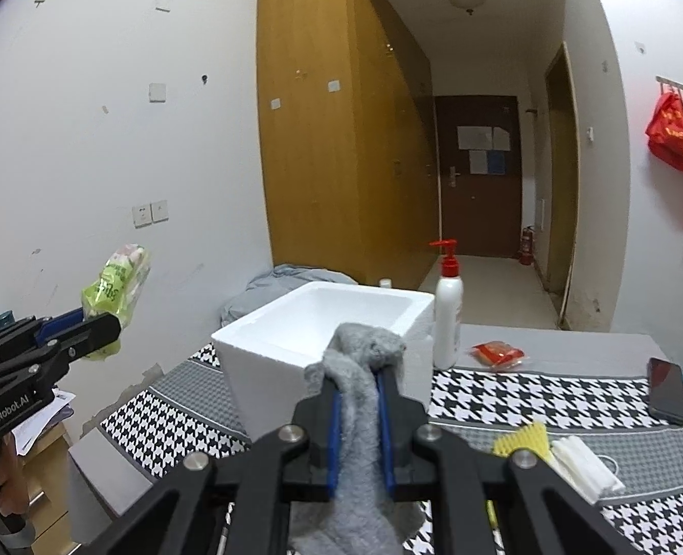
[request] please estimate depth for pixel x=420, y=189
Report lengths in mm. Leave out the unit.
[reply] 2759
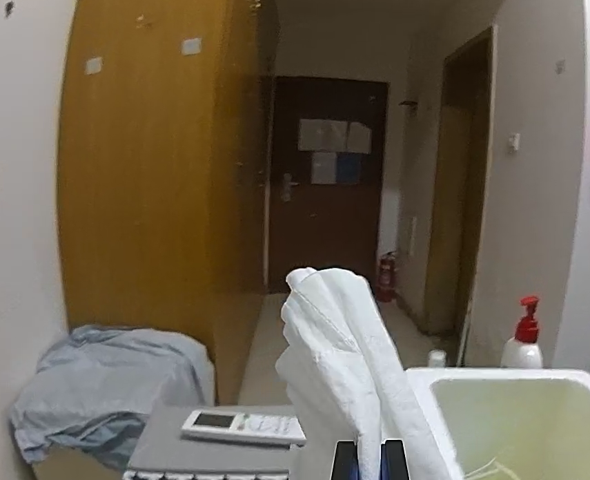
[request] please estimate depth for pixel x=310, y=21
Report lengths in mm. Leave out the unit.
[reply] 3653
